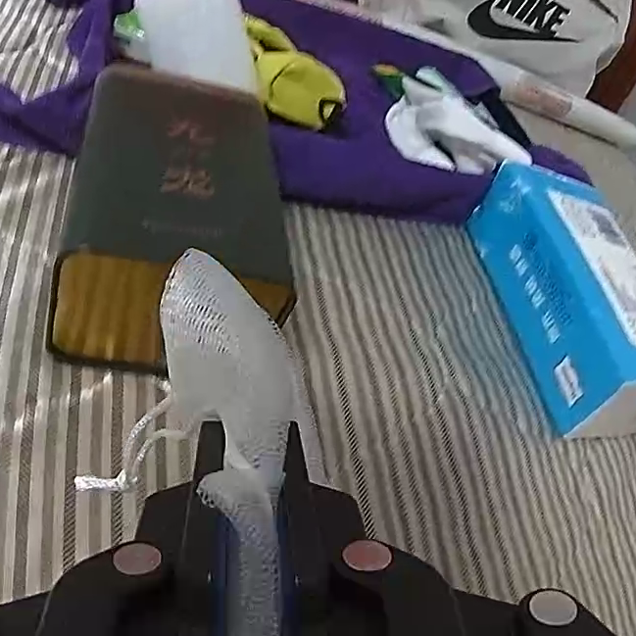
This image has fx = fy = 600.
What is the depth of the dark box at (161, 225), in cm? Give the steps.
Actual span ≈ 7.7 cm
Edge pixels: (66, 205), (289, 253)
Span in pixels = sqrt((289 - 66)^2 + (253 - 205)^2) = 228 px
Distance = focal length * actual span / span in pixels = 600 * 7.7 / 228 = 20.3 cm
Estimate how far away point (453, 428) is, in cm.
25.8
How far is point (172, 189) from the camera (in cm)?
20.6
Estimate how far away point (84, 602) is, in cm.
6.7
